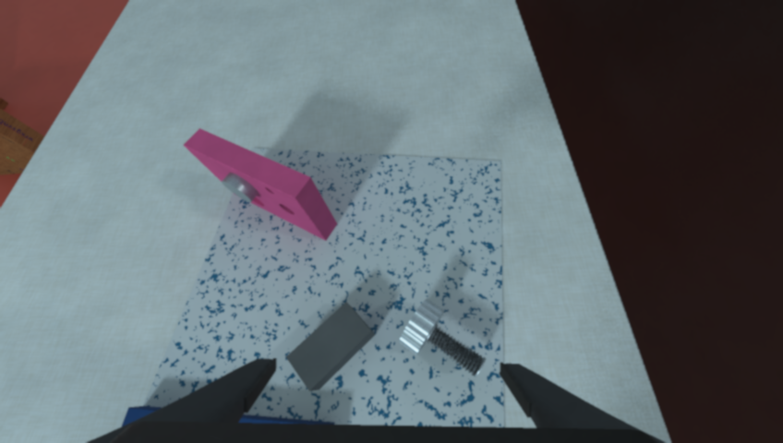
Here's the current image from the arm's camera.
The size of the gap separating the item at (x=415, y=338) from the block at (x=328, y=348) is 2.2cm.
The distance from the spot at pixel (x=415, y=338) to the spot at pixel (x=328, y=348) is 6.5cm.
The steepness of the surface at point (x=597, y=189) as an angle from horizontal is 90 deg.
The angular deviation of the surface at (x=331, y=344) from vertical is 90 deg.
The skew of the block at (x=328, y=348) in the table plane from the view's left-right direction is 43 deg.
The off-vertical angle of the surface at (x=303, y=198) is 0 deg.
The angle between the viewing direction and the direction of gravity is 27 deg.
